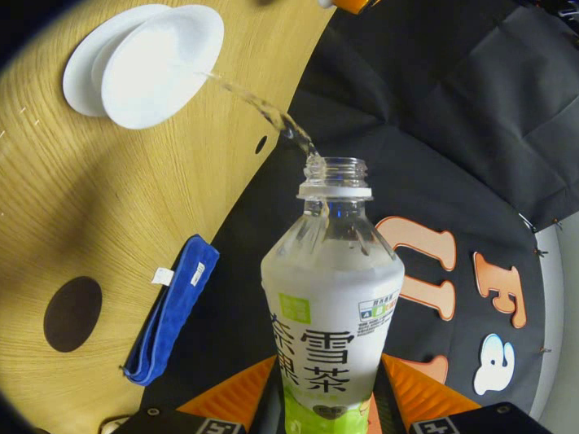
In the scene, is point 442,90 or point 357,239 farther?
point 442,90

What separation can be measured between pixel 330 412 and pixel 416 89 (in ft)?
3.104

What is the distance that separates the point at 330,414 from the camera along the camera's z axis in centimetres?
9.0

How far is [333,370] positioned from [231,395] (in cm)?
4.7

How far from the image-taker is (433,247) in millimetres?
656

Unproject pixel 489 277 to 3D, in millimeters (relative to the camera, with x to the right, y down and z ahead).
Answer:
(663, 216, 666)

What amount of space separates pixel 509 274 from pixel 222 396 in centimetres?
107.7

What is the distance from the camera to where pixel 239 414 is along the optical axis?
2.76 inches

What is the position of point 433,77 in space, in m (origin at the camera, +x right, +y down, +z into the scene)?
(0.447, -0.545, 0.655)

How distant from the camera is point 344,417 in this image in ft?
0.296

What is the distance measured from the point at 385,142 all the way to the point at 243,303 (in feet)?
2.346

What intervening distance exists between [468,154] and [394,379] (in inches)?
40.92

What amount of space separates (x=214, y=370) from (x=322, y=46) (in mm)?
1040

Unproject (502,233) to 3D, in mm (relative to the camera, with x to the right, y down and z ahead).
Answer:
(863, 53, 810)

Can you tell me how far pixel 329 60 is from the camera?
0.710 meters

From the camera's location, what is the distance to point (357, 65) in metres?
0.702

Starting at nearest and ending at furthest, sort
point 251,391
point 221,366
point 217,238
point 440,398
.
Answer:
1. point 440,398
2. point 251,391
3. point 221,366
4. point 217,238

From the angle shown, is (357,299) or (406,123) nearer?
(357,299)

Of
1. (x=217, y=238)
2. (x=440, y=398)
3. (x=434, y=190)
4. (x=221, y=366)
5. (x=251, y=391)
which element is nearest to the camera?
(x=440, y=398)

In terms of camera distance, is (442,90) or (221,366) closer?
(221,366)

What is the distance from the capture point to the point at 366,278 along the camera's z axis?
7.6cm

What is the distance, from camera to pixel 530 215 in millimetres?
926

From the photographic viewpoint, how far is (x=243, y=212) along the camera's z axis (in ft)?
2.042
